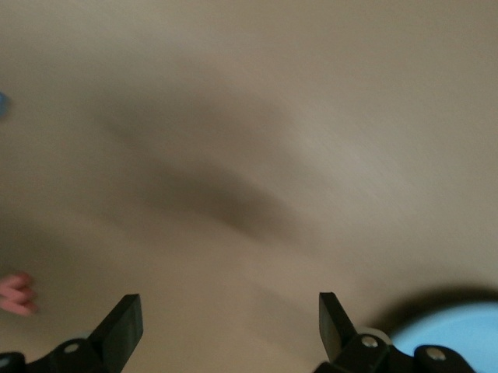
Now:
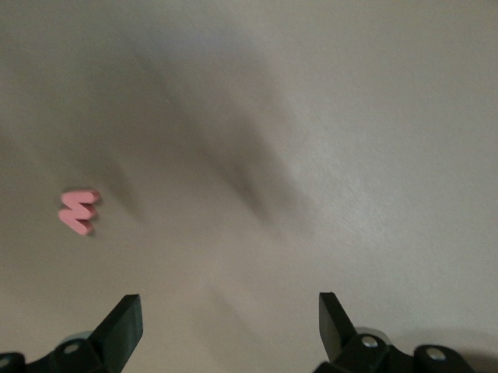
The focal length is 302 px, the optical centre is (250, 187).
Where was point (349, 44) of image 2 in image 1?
[163, 64]
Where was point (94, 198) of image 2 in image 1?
[20, 279]
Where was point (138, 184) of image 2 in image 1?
[52, 253]
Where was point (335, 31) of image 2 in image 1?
[146, 59]
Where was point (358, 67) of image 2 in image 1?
[179, 79]
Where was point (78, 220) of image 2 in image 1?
[15, 303]
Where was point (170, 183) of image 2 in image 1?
[77, 242]
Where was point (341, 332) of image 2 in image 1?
on the gripper
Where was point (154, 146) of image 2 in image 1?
[50, 216]
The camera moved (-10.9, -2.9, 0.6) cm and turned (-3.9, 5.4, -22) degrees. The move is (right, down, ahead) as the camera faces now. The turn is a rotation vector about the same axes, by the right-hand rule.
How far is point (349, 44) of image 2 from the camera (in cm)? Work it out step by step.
Same point in image 1: (163, 64)
Lens distortion: small
Corrected for the turn = (163, 64) rotated by (3.9, -5.4, 22) degrees = (189, 5)
Shift in x = 189 - 349 = -160 px
Pixels from centre = 189 - 250 = -61 px
Depth = (focal length × move right - pixels from centre × move ahead) / shift = (302 × (-10.9) - (-61) × 0.6) / (-160) = (-3291.8 - (-36.6)) / (-160) = -3255.2 / (-160) = 20.3 cm
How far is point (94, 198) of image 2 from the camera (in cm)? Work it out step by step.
Same point in image 1: (20, 279)
Lens distortion: small
Corrected for the turn = (20, 279) rotated by (3.9, -5.4, 22) degrees = (-42, 159)
Shift in x = -42 - 94 = -136 px
Pixels from centre = -42 - 250 = -292 px
Depth = (focal length × move right - pixels from centre × move ahead) / shift = (302 × (-10.9) - (-292) × 0.6) / (-136) = (-3291.8 - (-175.2)) / (-136) = -3116.6 / (-136) = 22.9 cm
